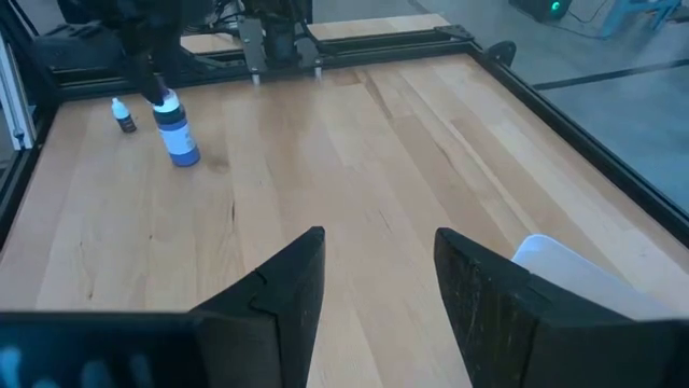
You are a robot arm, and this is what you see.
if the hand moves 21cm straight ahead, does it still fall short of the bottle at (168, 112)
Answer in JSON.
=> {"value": true}
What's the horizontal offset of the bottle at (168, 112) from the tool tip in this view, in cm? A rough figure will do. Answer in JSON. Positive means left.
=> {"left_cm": 21}
